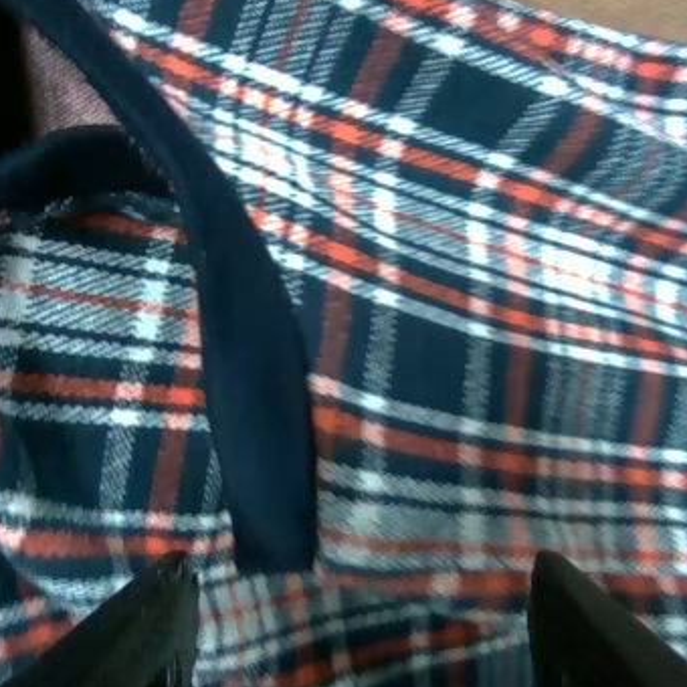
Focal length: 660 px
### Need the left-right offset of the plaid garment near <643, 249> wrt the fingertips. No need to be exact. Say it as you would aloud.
Right by eight centimetres.

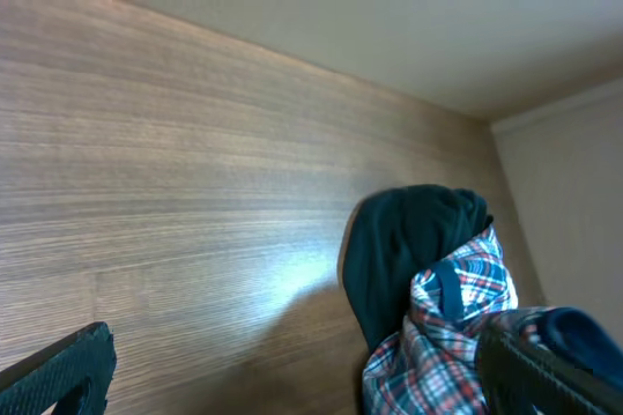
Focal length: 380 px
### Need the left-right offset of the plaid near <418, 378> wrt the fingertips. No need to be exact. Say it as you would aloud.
Right by twelve centimetres.

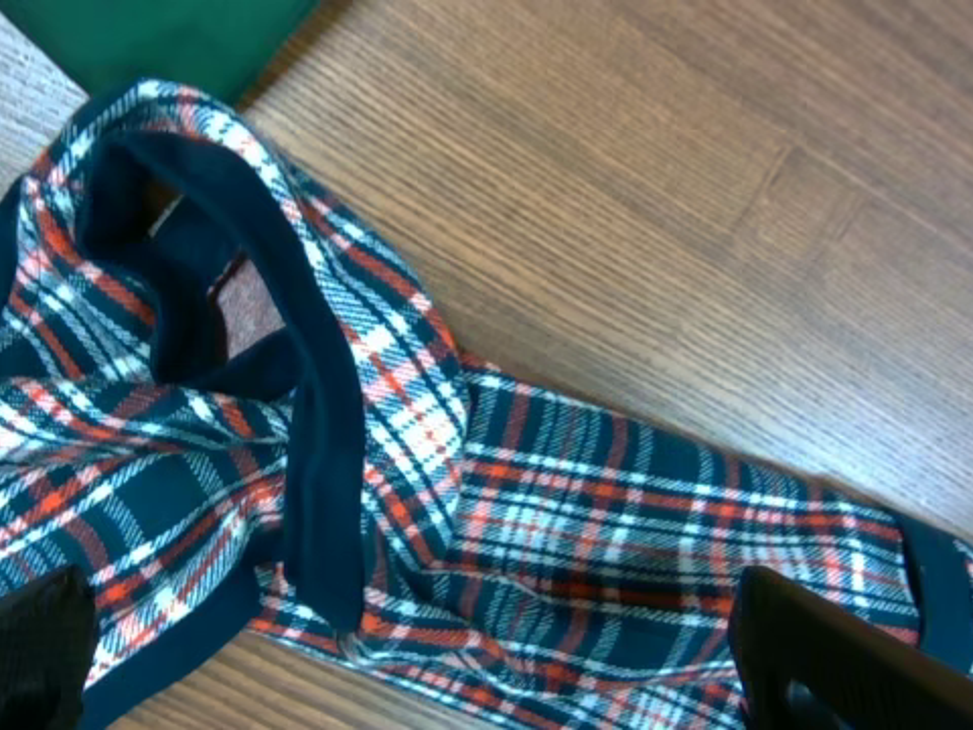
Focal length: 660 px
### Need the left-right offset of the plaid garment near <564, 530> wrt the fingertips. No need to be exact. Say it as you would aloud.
Right by five centimetres.

